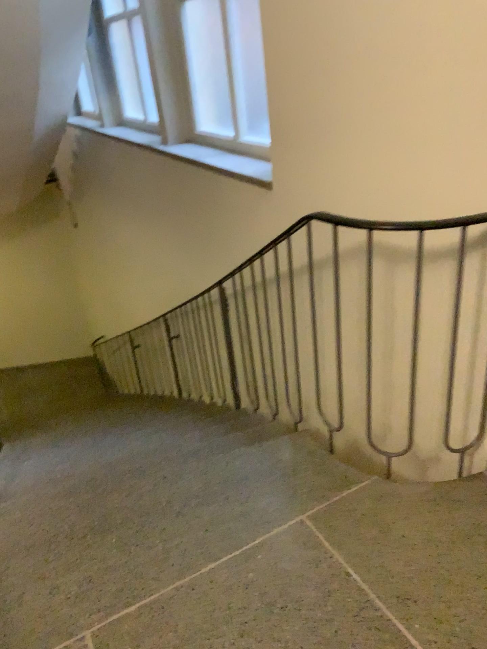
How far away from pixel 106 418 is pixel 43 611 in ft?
9.86

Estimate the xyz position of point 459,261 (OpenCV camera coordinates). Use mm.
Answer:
(643, -167, 1612)

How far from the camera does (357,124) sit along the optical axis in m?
1.97

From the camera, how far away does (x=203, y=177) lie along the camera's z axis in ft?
11.3

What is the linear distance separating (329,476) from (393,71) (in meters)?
1.39

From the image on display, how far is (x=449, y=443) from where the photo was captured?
78.6 inches

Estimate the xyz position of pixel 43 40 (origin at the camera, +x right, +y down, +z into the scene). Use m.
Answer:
(-1.34, -1.87, 3.66)

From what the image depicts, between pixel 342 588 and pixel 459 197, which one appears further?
pixel 459 197

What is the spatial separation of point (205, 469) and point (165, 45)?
298 centimetres

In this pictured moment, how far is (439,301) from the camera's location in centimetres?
187

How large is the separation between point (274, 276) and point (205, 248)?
4.44ft

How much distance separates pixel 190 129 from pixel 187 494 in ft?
9.04

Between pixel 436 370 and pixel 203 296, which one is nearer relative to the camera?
pixel 436 370

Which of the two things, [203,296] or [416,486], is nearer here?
[416,486]

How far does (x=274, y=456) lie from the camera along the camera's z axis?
207 cm

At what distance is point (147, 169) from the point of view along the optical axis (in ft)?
14.0

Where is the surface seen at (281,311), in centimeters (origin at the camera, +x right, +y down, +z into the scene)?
(21, -3, 289)

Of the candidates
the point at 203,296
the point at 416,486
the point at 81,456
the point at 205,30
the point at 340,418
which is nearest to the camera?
the point at 416,486

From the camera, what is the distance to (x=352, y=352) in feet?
7.72

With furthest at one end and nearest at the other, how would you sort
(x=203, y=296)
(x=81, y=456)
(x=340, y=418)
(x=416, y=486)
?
(x=203, y=296)
(x=81, y=456)
(x=340, y=418)
(x=416, y=486)

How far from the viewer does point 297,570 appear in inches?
62.8

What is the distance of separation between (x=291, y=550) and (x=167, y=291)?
3069 mm

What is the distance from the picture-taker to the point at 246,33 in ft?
8.01
